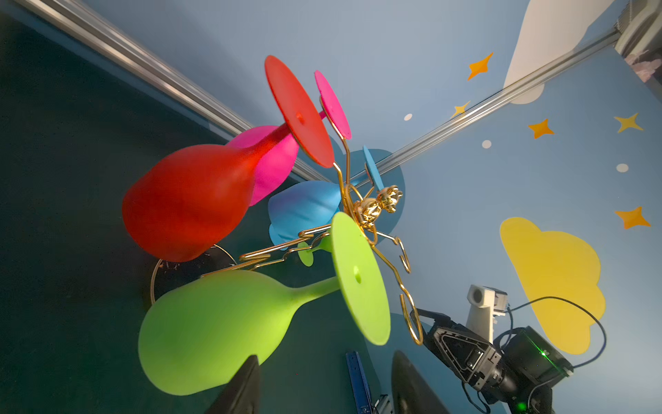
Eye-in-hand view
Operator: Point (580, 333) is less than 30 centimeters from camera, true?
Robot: no
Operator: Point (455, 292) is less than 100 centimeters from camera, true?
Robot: yes
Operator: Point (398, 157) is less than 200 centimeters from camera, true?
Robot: yes
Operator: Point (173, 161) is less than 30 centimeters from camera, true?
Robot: yes
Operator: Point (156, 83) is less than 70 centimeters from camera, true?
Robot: yes
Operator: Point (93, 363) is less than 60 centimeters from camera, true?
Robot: yes
